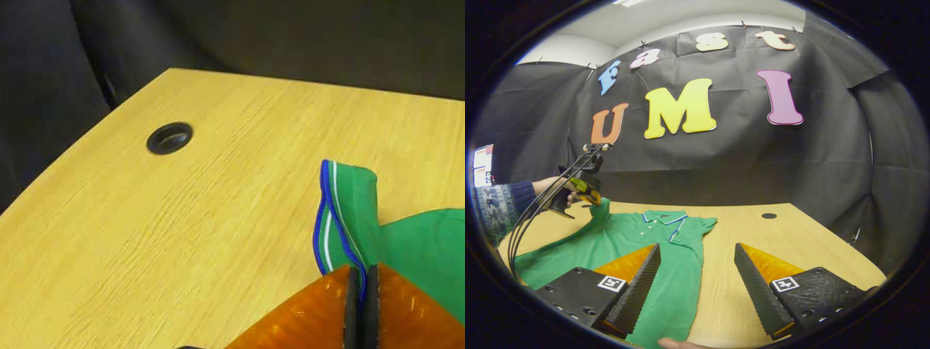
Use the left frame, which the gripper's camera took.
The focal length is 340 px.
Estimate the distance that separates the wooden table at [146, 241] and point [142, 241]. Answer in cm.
About 0.5 cm.

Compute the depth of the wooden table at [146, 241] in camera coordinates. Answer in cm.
Approximately 29.1 cm.

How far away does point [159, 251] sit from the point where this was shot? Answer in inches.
Roughly 10.9 in.

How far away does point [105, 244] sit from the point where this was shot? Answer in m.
Somewhere near 0.303 m.

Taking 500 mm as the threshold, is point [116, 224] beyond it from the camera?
Nope.

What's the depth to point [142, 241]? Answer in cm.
Around 29.2 cm.

